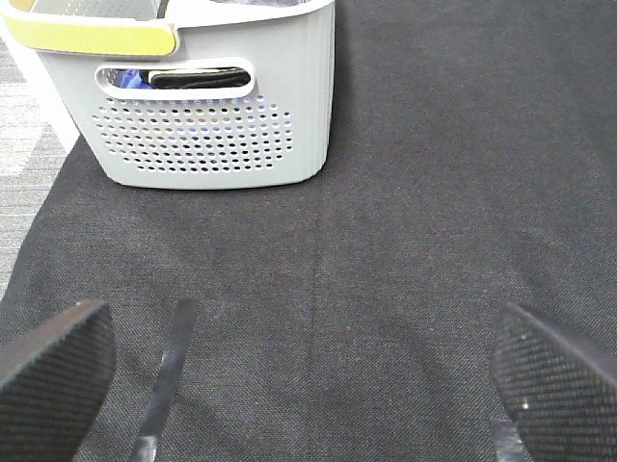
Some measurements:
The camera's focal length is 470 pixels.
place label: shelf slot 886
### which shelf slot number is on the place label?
the label says shelf slot 886.

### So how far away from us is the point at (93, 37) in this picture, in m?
around 0.332m

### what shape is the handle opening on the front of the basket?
a long rounded slot

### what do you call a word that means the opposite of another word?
an antonym

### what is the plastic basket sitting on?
a dark cloth

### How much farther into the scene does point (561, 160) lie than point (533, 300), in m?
around 0.094m

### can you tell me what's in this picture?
a light grey plastic basket with some things in it sits on a dark cloth, with the ridged grey fingers of a gripper at the lower left and right edges.

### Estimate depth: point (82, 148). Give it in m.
around 0.524m

